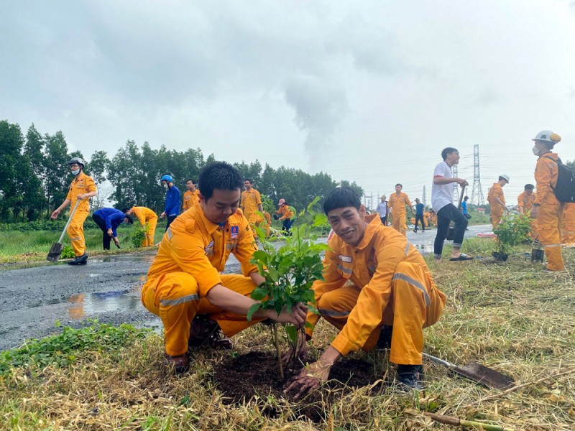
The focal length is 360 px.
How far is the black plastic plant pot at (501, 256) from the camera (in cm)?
692.2
